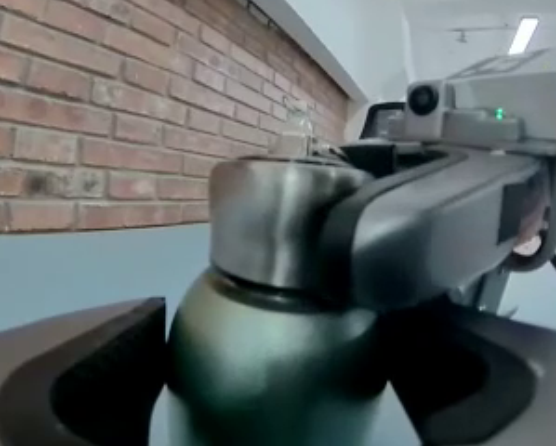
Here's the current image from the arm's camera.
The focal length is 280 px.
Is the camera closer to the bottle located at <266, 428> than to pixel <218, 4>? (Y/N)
Y
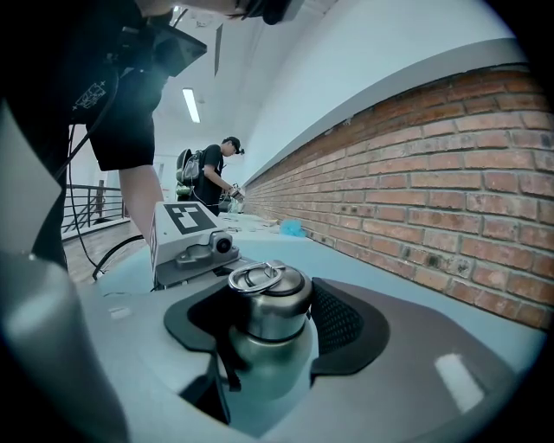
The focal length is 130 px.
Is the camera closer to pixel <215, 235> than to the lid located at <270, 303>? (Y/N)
N
